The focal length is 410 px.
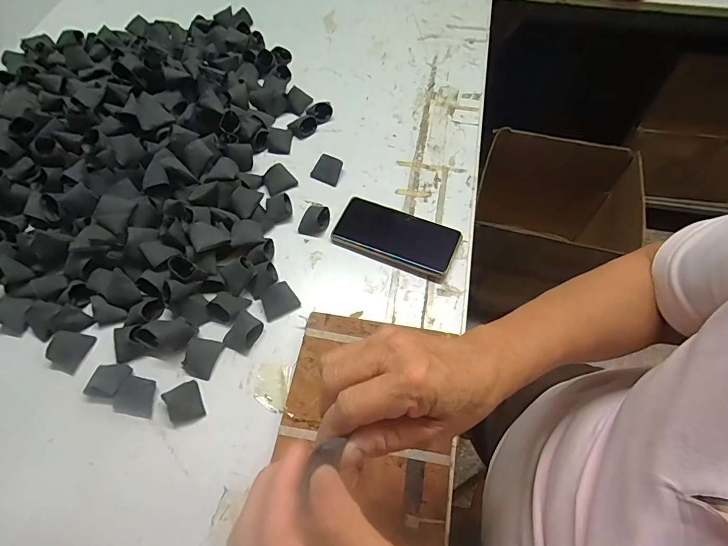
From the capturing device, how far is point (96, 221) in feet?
1.658

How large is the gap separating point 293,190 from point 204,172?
0.122 metres

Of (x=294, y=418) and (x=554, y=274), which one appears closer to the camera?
(x=294, y=418)

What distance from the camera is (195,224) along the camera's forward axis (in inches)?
20.15

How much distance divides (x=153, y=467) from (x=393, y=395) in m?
0.347

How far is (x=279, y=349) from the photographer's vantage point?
0.483m

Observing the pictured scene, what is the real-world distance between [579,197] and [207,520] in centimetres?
125.2

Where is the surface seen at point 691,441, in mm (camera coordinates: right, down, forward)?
(182, 94, 221)

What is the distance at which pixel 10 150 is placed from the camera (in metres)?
0.573

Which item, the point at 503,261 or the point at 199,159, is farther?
the point at 503,261

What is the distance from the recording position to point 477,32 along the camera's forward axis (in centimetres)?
73.1

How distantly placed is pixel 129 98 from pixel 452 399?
2.042ft

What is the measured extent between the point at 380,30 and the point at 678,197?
1075mm

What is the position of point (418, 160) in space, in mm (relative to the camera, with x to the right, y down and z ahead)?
(82, -169, 613)

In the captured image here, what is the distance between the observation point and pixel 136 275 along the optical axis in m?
0.521

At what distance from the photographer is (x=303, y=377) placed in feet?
1.484

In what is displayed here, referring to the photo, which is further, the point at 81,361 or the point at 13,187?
the point at 13,187

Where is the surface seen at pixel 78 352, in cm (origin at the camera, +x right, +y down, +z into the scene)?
(-33.0, 9.2, 48.5)

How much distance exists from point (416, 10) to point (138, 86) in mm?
512

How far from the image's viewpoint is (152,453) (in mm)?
433

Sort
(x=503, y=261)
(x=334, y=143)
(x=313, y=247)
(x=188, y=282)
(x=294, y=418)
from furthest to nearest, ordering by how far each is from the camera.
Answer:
(x=503, y=261) → (x=334, y=143) → (x=313, y=247) → (x=188, y=282) → (x=294, y=418)

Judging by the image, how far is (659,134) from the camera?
1.043 m

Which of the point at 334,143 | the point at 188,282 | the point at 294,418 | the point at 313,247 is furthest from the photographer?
the point at 334,143
